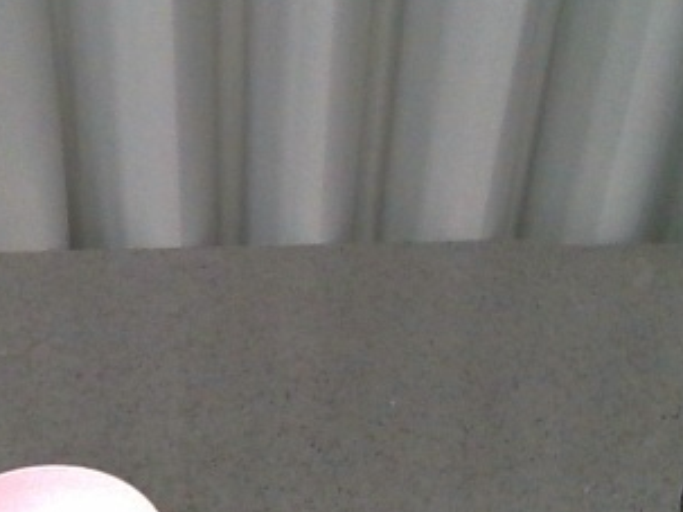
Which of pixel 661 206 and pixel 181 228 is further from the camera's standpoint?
pixel 661 206

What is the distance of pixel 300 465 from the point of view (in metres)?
0.512

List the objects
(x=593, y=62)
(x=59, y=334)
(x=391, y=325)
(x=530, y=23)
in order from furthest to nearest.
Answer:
1. (x=593, y=62)
2. (x=530, y=23)
3. (x=391, y=325)
4. (x=59, y=334)

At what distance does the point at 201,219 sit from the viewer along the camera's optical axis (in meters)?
0.737

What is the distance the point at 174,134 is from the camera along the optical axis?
67.5cm

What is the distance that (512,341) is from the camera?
642 mm

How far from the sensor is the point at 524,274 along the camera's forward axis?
728mm

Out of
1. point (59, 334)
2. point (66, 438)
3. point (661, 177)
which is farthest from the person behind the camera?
point (661, 177)

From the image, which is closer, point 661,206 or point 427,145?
point 427,145

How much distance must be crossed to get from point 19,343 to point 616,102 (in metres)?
0.494

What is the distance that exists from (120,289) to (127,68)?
0.540 ft

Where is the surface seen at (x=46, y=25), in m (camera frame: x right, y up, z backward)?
(-0.213, 0.167, -0.629)

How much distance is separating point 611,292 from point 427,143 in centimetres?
18.4

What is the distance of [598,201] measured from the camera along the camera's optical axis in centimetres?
78.7

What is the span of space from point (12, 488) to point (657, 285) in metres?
0.511

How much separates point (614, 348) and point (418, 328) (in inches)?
5.24

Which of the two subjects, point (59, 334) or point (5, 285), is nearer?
point (59, 334)

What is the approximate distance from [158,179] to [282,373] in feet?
0.676

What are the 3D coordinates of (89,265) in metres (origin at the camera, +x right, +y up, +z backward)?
(-0.200, -0.007, -0.693)

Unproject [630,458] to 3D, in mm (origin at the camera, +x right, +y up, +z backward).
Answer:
(166, -118, -544)

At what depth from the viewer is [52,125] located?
672 mm

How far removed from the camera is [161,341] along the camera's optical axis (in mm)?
609

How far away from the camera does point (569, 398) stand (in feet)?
1.932
